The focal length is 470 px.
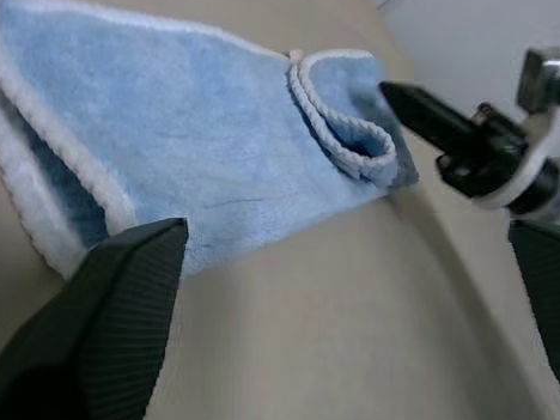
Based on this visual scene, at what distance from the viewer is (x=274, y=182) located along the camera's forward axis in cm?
23.4

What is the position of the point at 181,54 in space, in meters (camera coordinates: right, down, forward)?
(-0.045, -0.072, 0.217)

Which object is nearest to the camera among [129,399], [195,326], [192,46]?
[129,399]

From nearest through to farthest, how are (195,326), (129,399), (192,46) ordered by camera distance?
(129,399), (195,326), (192,46)

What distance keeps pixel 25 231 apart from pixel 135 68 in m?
0.089

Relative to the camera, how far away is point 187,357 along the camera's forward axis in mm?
151

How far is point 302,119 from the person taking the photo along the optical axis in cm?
29.9

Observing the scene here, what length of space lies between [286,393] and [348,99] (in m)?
0.233

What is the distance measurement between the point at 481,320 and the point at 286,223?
25.2 centimetres

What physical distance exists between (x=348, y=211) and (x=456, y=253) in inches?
7.39

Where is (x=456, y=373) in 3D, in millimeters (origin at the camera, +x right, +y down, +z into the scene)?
(113, 105, 299)

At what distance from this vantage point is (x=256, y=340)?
0.179 metres

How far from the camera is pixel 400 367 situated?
0.249m

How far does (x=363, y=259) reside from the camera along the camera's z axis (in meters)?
0.285

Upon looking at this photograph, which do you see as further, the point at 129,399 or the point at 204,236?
the point at 204,236

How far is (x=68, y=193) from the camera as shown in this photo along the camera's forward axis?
13.8 centimetres

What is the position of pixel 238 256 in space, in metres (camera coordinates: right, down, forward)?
(-0.017, 0.019, 0.194)

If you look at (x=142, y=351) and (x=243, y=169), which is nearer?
(x=142, y=351)

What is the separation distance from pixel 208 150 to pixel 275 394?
0.103 metres

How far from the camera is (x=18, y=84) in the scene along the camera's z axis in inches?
5.35

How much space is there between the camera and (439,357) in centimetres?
29.2

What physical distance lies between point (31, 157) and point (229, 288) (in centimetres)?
8.2

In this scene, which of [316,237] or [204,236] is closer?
[204,236]
